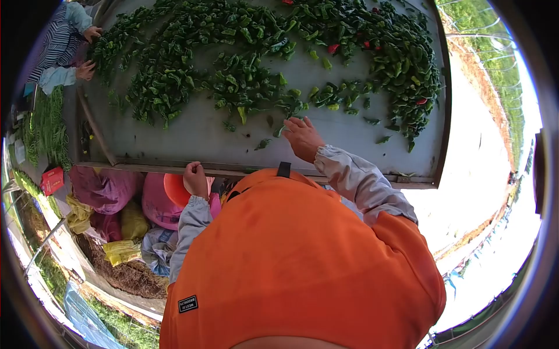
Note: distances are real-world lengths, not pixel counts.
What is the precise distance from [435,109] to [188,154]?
44.24 inches

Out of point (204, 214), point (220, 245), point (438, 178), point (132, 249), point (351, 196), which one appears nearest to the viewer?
point (220, 245)

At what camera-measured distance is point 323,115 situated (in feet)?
1.850

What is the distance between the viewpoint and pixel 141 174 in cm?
123.2

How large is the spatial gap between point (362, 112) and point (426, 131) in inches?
15.53

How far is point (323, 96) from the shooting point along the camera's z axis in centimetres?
52.2

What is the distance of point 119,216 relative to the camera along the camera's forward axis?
1133 mm

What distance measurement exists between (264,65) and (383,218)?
53.2 centimetres

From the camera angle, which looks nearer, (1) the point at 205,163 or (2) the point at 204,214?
(2) the point at 204,214

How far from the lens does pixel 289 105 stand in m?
0.532

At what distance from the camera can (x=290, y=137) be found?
0.484 metres

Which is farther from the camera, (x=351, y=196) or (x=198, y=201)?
(x=198, y=201)

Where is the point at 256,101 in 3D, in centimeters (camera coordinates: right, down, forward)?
(-5.7, -22.5, 52.6)

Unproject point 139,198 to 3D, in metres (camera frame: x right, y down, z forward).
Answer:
(-1.220, 0.229, 1.269)

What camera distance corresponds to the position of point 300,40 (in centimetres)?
46.5

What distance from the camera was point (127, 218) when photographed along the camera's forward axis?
1173mm

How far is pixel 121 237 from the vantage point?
102.7 centimetres

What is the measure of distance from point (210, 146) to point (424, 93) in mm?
834

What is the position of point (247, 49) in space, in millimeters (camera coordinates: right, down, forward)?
(-86, -396, 468)

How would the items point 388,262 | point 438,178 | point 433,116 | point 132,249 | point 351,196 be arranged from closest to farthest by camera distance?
point 388,262 < point 351,196 < point 433,116 < point 438,178 < point 132,249

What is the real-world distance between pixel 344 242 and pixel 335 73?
546 millimetres

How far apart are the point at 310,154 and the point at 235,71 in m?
0.340

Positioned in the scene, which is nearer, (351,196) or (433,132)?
(351,196)
